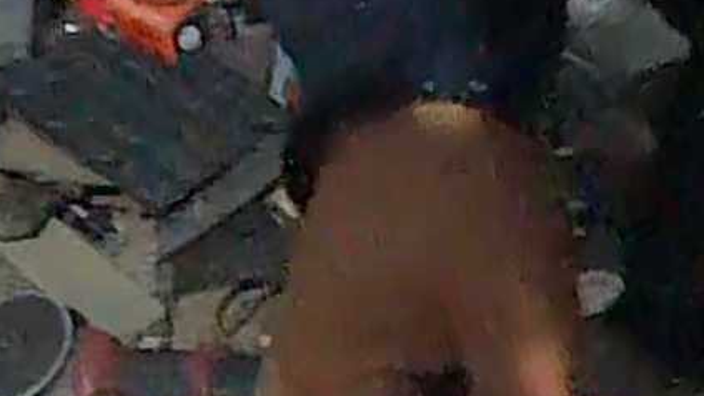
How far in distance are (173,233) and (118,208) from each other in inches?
2.03

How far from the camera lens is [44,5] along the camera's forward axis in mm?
975

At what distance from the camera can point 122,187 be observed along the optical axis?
88.6 cm

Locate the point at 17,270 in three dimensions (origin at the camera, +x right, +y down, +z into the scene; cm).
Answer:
(-28.0, 6.0, 87.6)

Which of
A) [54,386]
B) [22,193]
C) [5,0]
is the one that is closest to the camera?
[54,386]

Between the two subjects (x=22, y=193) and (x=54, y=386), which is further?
(x=22, y=193)

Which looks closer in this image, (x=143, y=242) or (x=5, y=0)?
(x=143, y=242)

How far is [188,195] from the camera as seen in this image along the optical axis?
35.64 inches

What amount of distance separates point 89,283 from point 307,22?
28.9 cm

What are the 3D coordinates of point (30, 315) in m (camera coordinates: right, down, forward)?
(-0.237, 0.086, 0.773)

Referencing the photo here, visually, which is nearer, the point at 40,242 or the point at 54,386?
the point at 54,386

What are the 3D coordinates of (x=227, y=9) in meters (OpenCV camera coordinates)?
(-0.112, -0.169, 0.939)

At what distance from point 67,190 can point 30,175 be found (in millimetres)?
32

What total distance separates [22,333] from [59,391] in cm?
5.2

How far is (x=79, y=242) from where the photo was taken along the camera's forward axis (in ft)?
2.92

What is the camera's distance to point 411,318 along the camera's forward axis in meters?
0.26

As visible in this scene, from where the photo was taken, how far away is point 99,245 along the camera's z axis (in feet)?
2.94

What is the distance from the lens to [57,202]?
875 millimetres

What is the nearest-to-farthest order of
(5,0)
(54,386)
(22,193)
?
(54,386) < (22,193) < (5,0)

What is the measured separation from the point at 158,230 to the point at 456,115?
67.5cm

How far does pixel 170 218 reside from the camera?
899 mm

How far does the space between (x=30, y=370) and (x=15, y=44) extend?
374mm

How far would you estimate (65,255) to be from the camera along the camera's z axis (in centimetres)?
88.6
